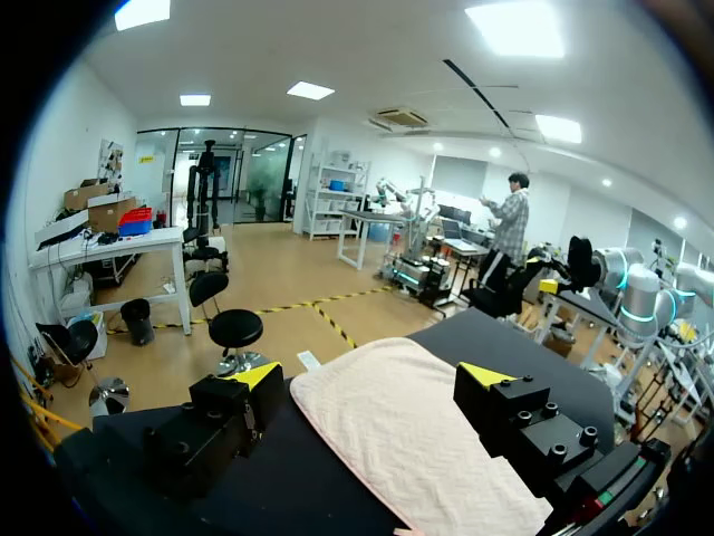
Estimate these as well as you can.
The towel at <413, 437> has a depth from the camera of 32cm.
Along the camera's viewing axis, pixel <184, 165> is 322cm out.
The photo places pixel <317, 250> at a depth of 362cm.
